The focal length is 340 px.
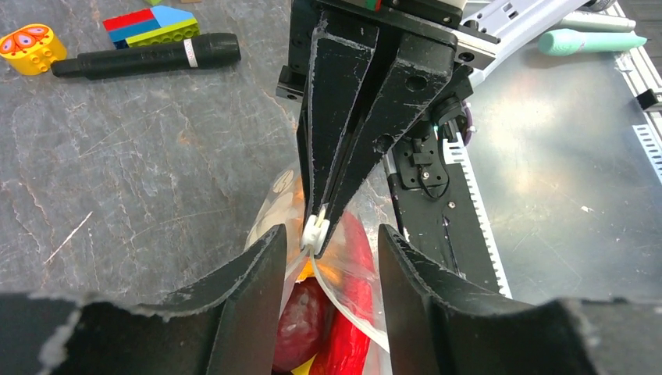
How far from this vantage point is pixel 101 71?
435 mm

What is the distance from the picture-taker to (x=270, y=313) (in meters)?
0.10

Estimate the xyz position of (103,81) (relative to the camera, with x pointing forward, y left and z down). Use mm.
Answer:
(449, 313, -143)

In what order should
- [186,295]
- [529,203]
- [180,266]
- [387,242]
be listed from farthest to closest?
1. [529,203]
2. [180,266]
3. [387,242]
4. [186,295]

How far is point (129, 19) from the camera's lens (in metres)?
0.45

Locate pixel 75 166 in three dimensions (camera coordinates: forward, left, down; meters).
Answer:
(0.405, 0.316, -0.027)

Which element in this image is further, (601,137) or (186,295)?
(601,137)

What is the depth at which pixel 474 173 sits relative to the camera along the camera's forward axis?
1.639 ft

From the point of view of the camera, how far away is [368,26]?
0.374ft

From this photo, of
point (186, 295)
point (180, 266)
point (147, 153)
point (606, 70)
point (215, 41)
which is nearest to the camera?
point (186, 295)

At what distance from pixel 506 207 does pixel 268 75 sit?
1.306 feet

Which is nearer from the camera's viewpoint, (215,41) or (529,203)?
(215,41)

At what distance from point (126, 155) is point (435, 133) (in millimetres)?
423

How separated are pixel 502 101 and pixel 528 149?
91 mm

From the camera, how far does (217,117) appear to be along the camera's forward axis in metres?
0.46

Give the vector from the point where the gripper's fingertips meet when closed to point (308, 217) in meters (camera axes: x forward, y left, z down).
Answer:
(0.021, 0.012, -0.004)

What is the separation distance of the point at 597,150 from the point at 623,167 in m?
0.05

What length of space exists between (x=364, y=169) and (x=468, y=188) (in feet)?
1.23

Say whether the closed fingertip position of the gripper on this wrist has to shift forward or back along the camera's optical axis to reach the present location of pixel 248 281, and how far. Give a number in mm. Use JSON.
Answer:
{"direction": "back", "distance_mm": 65}

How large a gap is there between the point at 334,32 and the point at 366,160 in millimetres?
59

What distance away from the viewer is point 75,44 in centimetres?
46.1

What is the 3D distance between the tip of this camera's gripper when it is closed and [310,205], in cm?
2.5

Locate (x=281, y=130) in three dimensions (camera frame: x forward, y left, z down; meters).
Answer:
(0.469, 0.076, -0.080)

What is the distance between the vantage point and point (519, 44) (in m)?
0.36

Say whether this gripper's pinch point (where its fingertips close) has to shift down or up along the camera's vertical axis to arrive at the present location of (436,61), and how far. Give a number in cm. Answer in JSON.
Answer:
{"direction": "up", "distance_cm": 6.2}

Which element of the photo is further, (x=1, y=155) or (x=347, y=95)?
(x=1, y=155)

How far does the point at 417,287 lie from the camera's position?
3.15 inches
